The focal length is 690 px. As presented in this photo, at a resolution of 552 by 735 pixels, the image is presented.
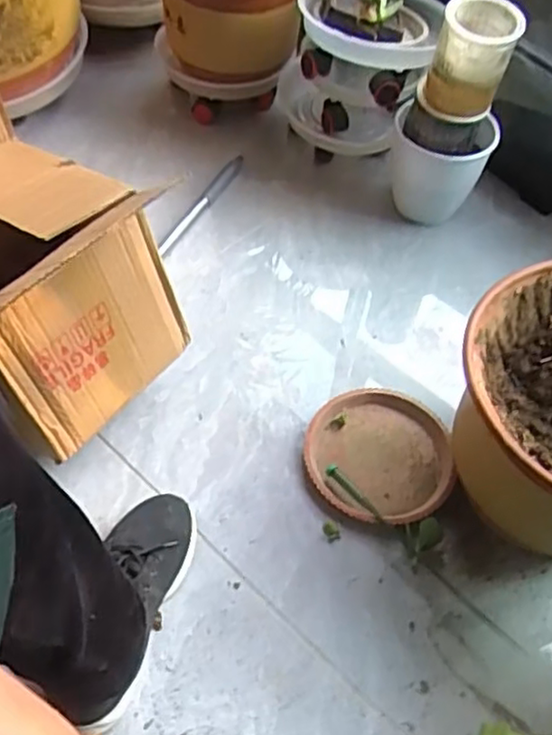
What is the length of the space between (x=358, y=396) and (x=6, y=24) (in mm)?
725

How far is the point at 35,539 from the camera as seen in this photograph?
414 millimetres

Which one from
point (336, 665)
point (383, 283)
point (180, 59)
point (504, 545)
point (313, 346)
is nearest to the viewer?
point (336, 665)

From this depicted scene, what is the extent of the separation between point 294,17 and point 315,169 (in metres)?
0.238

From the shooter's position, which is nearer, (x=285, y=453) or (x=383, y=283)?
(x=285, y=453)

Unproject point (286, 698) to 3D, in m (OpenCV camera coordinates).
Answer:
(0.011, 0.342, 0.698)

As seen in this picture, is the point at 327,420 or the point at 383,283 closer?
the point at 327,420

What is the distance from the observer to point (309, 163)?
4.063 feet

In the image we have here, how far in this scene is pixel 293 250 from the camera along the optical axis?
1077 millimetres

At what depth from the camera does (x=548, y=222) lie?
119.3cm

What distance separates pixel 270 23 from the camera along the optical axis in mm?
1103

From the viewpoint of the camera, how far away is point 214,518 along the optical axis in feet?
2.640

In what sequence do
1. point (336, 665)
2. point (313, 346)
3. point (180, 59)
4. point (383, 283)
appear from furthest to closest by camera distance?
point (180, 59) > point (383, 283) > point (313, 346) > point (336, 665)

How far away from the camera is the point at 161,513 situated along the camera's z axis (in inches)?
30.18

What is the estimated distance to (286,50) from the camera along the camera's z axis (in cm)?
116.2

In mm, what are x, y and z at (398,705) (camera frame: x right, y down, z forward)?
(128, 352, 703)

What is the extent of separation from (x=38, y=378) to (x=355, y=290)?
541mm

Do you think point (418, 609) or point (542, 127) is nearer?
point (418, 609)

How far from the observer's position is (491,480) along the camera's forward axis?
2.769 ft

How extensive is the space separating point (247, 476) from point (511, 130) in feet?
2.575

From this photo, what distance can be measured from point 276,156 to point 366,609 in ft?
2.699

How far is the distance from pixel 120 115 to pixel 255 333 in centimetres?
61.0

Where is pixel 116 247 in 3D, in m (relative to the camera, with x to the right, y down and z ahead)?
(-0.160, -0.120, 0.696)
